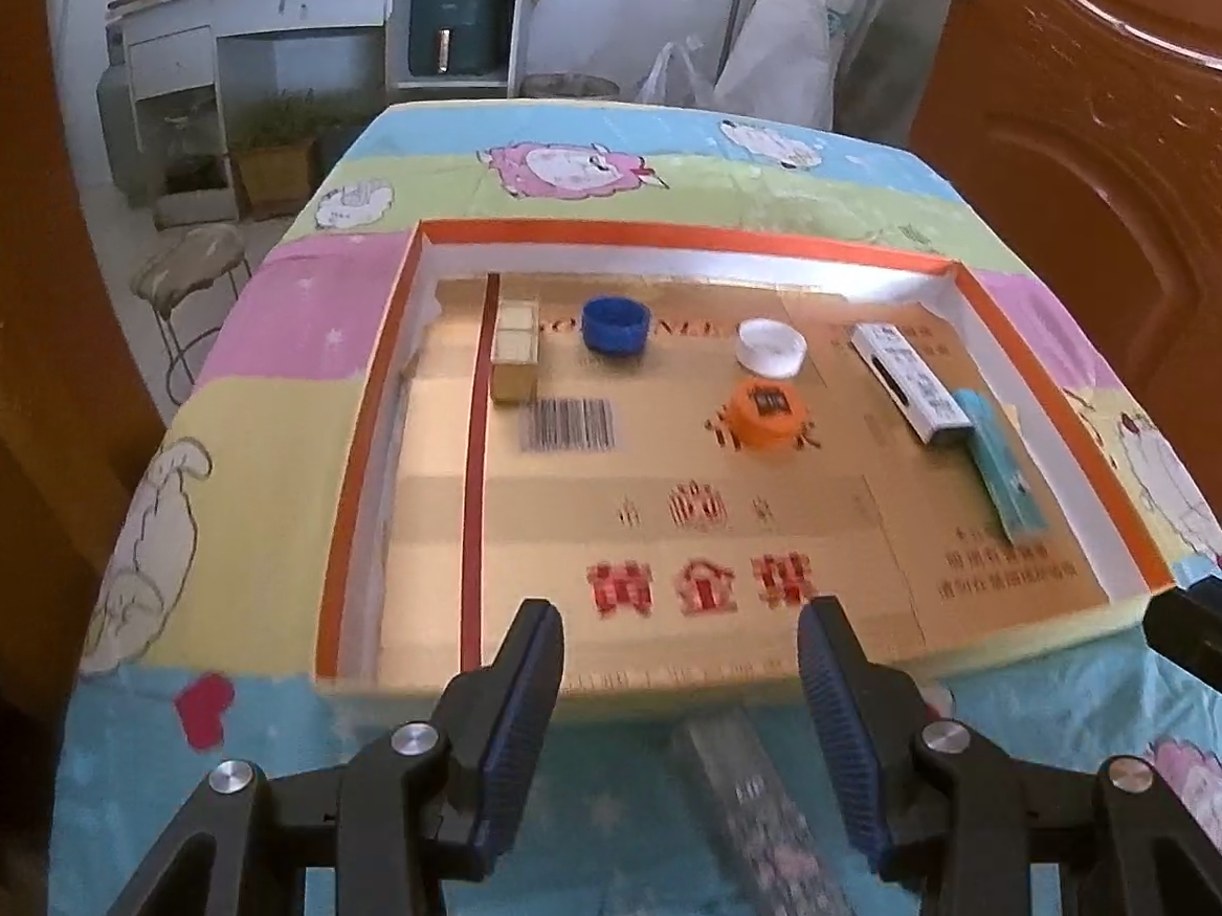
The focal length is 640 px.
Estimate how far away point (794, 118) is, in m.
1.305
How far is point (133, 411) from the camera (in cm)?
18.9
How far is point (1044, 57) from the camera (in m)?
0.653
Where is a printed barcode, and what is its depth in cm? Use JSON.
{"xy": [569, 426], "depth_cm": 24.0}
